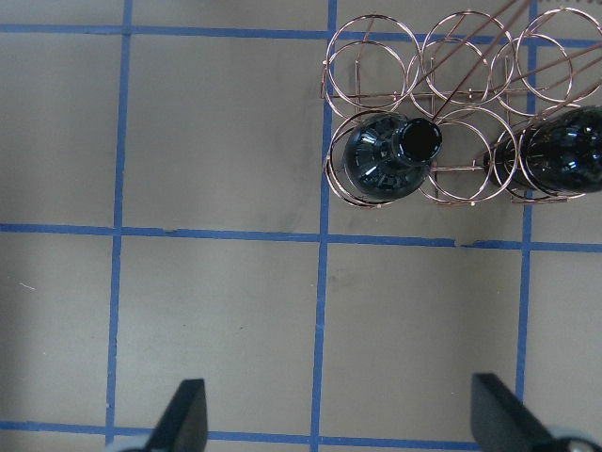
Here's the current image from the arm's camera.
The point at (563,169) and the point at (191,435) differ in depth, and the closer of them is the point at (191,435).
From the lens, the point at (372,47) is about 20.2 inches away.
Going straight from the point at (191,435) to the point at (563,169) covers 13.7 inches.
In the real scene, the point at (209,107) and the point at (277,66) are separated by 3.7 inches, point to point.
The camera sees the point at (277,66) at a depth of 20.2 inches.
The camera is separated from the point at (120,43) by 20.2 inches.
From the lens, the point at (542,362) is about 20.1 inches away.
